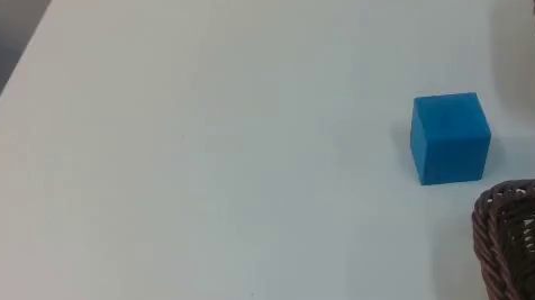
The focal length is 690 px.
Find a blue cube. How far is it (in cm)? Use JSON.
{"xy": [451, 130], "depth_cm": 51.2}
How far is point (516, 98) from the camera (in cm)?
61.0
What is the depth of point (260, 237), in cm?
50.7
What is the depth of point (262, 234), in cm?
50.9
